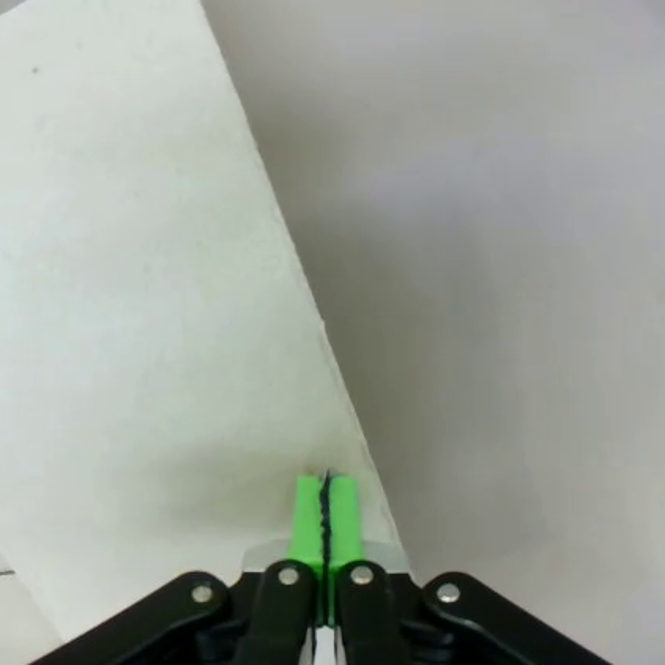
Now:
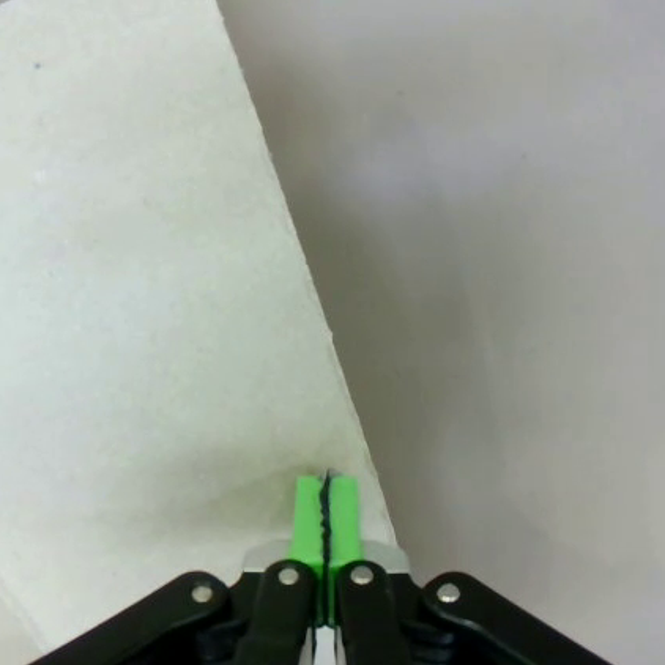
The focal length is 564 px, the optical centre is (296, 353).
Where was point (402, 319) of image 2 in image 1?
[396, 311]
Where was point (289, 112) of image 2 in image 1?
[288, 124]
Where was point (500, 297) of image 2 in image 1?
[485, 288]
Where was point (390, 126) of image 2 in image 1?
[380, 135]
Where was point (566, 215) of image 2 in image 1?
[542, 211]
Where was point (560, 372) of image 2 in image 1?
[543, 357]
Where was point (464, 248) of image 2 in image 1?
[450, 244]
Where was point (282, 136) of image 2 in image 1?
[283, 146]
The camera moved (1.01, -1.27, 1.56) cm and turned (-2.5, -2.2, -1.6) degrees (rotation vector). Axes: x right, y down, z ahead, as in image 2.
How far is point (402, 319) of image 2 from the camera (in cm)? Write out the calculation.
Match in image 1: (396, 311)
Lens distortion: small
With the camera's turn undone = (396, 311) rotated by (2.5, 2.2, 1.6) degrees = (420, 289)
Shift in y = 289 − 319 = -30 px
Pixels from centre = 289 − 353 = -64 px
Depth = (focal length × move down − pixels from centre × move ahead) / shift = (564 × (-1.27) − (-64) × 1.56) / (-30) = (-716.28 − (-99.84)) / (-30) = -616.44 / (-30) = 20.5 cm
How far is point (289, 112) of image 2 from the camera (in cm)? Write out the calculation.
Match in image 1: (288, 124)
Lens distortion: too large to triangulate
Estimated depth ≈ 18.9 cm
